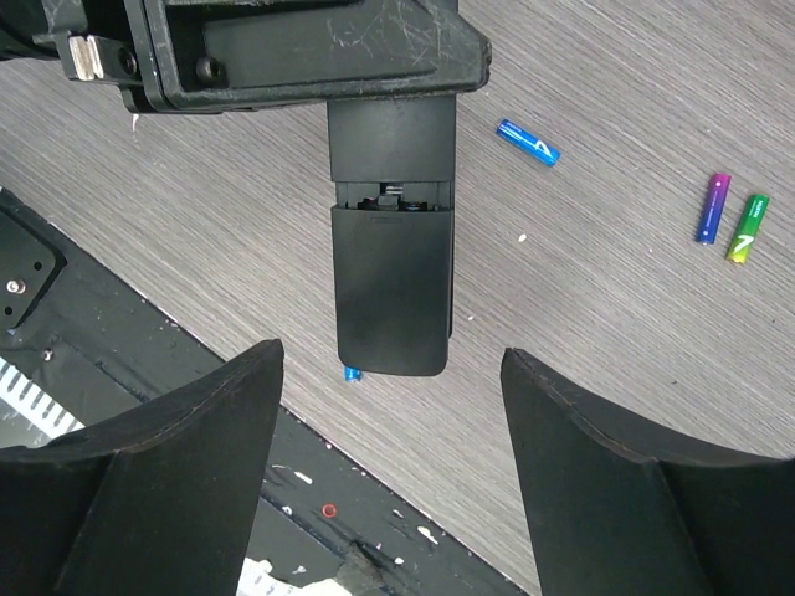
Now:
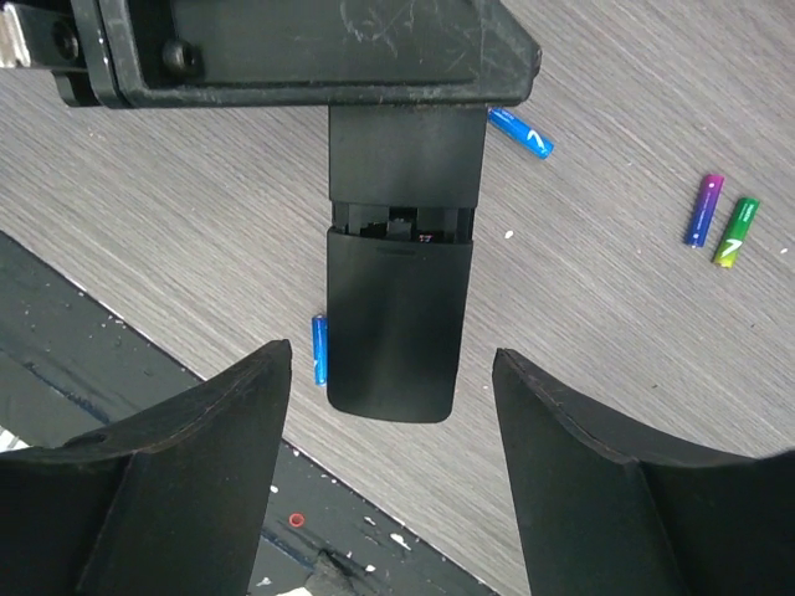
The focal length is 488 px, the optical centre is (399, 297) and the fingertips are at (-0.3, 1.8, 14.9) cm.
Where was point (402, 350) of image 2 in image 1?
[397, 311]
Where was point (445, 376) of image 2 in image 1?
[435, 332]
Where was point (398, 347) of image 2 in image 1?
[392, 308]
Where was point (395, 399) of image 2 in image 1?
[394, 355]
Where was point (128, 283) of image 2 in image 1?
[183, 291]
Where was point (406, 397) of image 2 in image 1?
[403, 353]
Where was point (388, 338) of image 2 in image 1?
[383, 300]
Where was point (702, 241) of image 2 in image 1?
[712, 238]
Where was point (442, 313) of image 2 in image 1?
[428, 275]
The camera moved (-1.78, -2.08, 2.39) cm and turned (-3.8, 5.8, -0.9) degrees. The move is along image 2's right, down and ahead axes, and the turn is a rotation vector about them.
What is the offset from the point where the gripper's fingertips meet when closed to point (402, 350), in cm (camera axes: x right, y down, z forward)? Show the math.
Match in image 1: (397, 311)
Lens distortion: small
Without the rotation = (397, 311) rotated by (3.8, -5.8, 0.9) degrees = (347, 278)
Parallax in y = 278 − 350 = -72 px
Pixels from centre = 278 − 297 = -19 px
Depth = (focal length × move down − pixels from centre × move ahead) / parallax = (488 × (-2.08) − (-19) × 2.39) / (-72) = (-1015.04 − (-45.41)) / (-72) = -969.63 / (-72) = 13.5 cm
Right of the camera = (x − centre x) × depth / focal length = (402 − 399) × 13.5 / 488 = 0.1 cm
Down from the camera = (y − centre y) × depth / focal length = (350 − 297) × 13.5 / 488 = 1.5 cm
Offset = (right, down, depth) − fingertips = (0.1, 1.5, 13.5) − (-0.3, 1.8, 14.9) = (0.4, -0.3, -1.4) cm
Is that point where the fingertips would close? maybe
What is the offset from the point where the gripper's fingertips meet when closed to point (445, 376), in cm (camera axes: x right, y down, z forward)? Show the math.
Match in image 1: (435, 332)
Lens distortion: small
Without the rotation = (435, 332) rotated by (3.8, -5.8, 0.9) degrees = (385, 300)
Parallax in y = 300 − 376 = -76 px
Pixels from centre = 300 − 297 = 3 px
Depth = (focal length × move down − pixels from centre × move ahead) / parallax = (488 × (-2.08) − 3 × 2.39) / (-76) = (-1015.04 − 7.17) / (-76) = -1022.21 / (-76) = 13.5 cm
Right of the camera = (x − centre x) × depth / focal length = (445 − 399) × 13.5 / 488 = 1.3 cm
Down from the camera = (y − centre y) × depth / focal length = (376 − 297) × 13.5 / 488 = 2.2 cm
Offset = (right, down, depth) − fingertips = (1.3, 2.2, 13.5) − (-0.3, 1.8, 14.9) = (1.6, 0.4, -1.4) cm
Is that point where the fingertips would close? yes
